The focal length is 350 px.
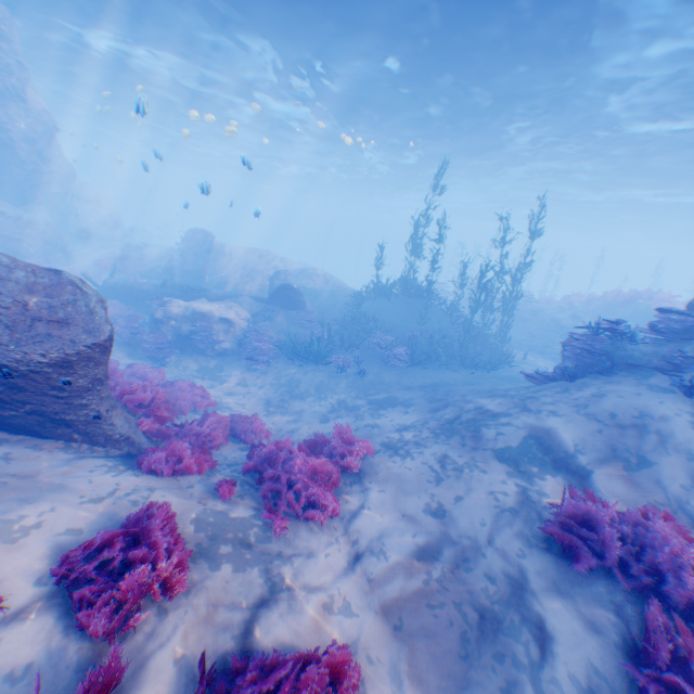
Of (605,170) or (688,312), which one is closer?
(688,312)

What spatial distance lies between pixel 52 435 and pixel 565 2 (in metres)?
18.2

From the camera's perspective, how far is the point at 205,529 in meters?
4.52

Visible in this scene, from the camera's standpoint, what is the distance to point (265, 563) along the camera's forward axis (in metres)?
4.45

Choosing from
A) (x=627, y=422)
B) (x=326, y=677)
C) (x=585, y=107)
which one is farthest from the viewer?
(x=585, y=107)

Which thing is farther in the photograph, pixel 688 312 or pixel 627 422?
pixel 688 312

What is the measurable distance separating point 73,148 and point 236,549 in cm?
7152

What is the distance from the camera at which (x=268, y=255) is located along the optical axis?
23.8 meters

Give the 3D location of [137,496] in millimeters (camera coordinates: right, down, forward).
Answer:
(-2816, 2001, 4656)

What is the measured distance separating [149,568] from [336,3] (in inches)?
700

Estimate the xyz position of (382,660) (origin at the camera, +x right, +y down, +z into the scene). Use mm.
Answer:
(385, 3430, 3791)

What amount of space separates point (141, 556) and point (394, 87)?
22.3m

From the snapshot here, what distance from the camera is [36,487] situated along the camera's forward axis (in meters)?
4.16

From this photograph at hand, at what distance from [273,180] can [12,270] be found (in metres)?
53.2

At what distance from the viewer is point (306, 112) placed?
23844 mm

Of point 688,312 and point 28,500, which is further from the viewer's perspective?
point 688,312

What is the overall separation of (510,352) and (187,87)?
86.0ft

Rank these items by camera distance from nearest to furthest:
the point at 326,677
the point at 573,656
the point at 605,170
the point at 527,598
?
the point at 326,677
the point at 573,656
the point at 527,598
the point at 605,170

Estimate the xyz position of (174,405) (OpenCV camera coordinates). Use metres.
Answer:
(-4.31, 1.45, 8.65)

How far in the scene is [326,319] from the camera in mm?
18938

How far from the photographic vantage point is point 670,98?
50.4 ft

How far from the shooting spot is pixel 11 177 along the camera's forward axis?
19.9 metres

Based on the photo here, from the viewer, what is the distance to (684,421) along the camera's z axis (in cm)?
638
